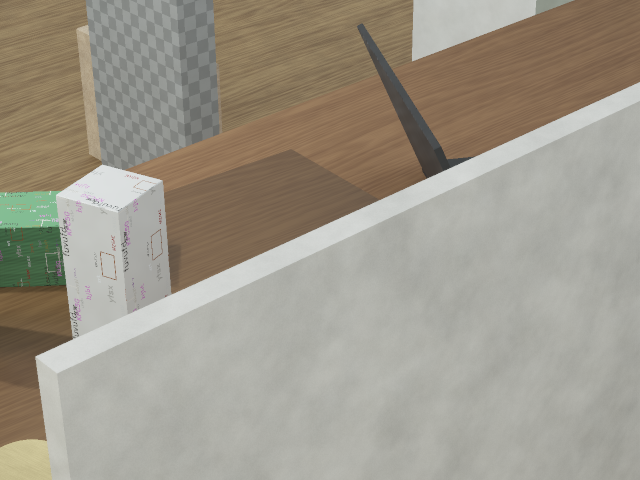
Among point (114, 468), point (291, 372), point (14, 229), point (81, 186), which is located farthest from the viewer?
point (14, 229)

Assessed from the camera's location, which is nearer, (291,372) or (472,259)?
(291,372)

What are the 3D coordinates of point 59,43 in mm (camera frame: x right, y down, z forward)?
(-790, -596, 4076)

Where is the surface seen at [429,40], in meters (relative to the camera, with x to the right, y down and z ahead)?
(0.222, -0.404, 2.720)

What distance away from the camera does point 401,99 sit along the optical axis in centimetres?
144.6

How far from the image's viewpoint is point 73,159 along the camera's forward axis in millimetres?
3390

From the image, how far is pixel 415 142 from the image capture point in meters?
1.587

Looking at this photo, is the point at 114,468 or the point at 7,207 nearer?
the point at 114,468

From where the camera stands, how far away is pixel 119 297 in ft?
4.061

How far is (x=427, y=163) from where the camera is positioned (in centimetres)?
155.3

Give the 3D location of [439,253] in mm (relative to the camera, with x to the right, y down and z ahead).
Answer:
(76, 9, 853)

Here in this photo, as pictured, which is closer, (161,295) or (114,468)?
(114,468)

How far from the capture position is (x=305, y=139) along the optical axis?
5.955ft

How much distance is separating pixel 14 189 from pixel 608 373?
7.865 ft

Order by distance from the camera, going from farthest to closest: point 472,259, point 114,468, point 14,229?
point 14,229
point 472,259
point 114,468

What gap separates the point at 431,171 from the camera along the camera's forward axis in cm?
155.2

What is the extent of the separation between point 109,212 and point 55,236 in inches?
11.21

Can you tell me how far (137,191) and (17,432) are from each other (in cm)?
25.8

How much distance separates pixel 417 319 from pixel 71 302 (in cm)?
50.7

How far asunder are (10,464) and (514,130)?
38.82 inches

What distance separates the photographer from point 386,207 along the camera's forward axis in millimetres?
817

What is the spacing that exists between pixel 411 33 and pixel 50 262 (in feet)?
9.154

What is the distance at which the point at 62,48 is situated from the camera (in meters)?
4.040
